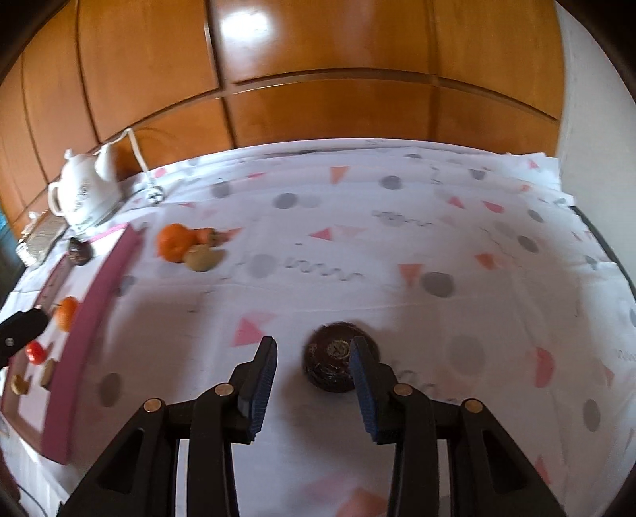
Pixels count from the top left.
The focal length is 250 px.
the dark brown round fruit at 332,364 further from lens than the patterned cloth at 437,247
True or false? False
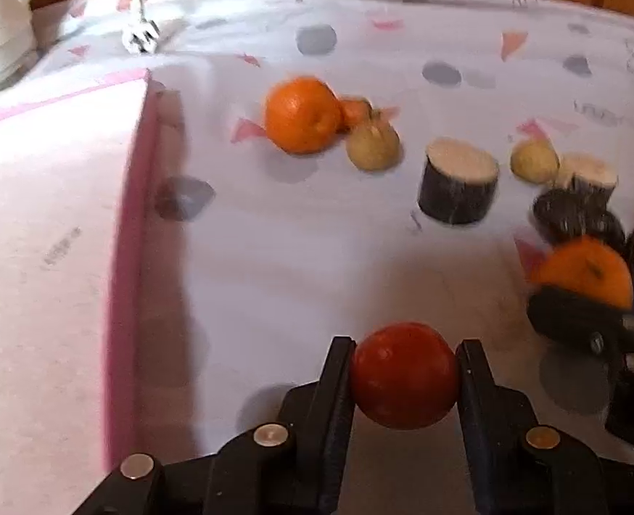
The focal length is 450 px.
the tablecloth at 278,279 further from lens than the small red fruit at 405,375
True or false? True
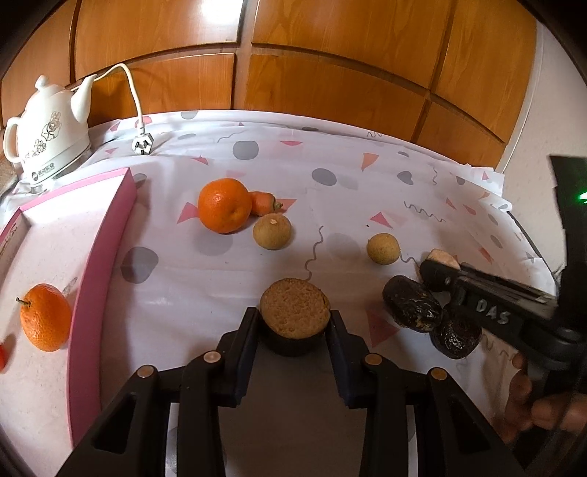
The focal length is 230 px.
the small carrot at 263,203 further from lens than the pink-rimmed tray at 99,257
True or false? True
